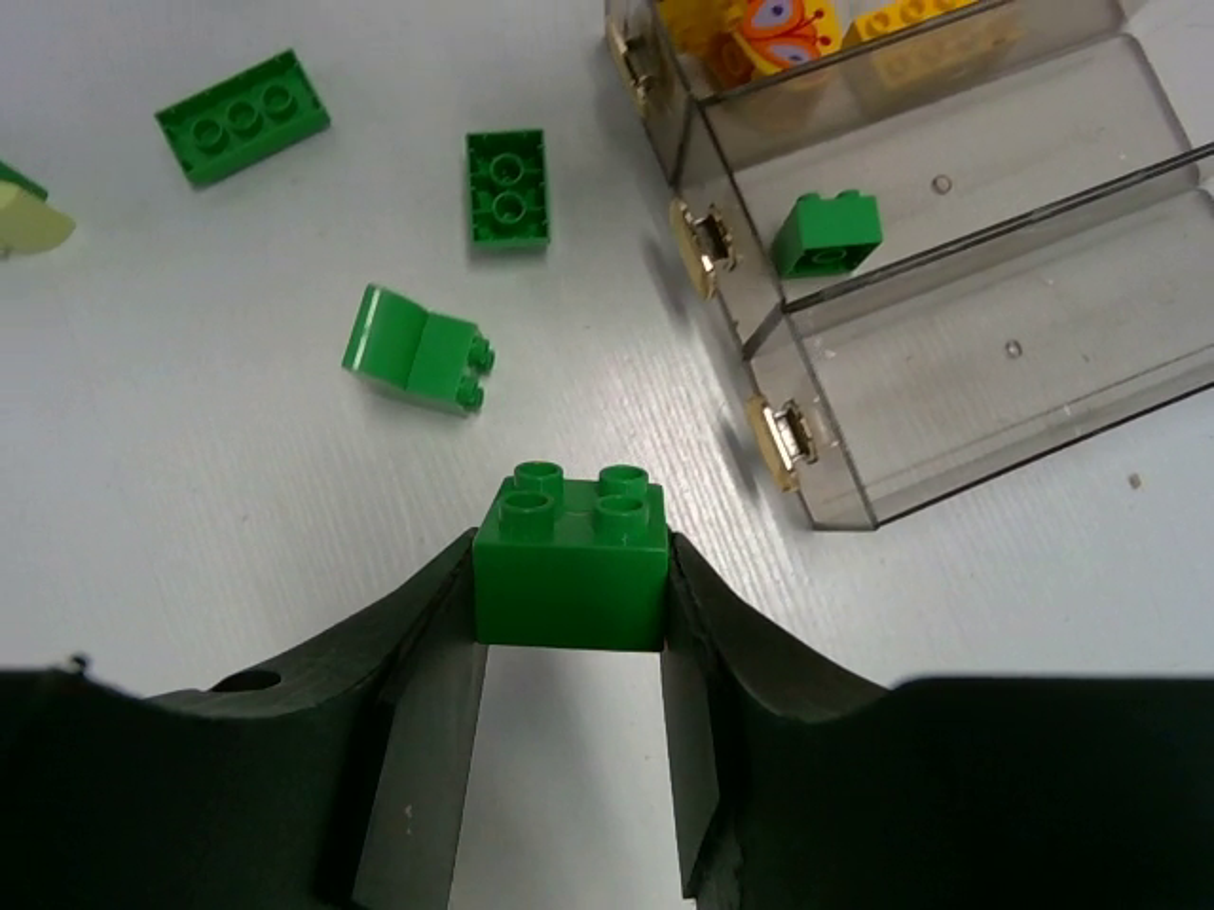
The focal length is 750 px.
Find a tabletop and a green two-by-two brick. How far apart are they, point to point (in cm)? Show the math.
Tabletop: pixel (228, 493), depth ≈ 30.0 cm
Green two-by-two brick: pixel (570, 543), depth ≈ 12.0 cm
Difference in the image plane ≈ 14.8 cm
Depth difference = 30.0 - 12.0 = 18.0 cm
Straight-line distance = √(difference in the image plane² + depth difference²) = √(14.8² + 18.0²) = 23.3 cm
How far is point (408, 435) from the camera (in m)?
0.305
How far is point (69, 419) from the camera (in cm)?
30.2
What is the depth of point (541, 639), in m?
0.125
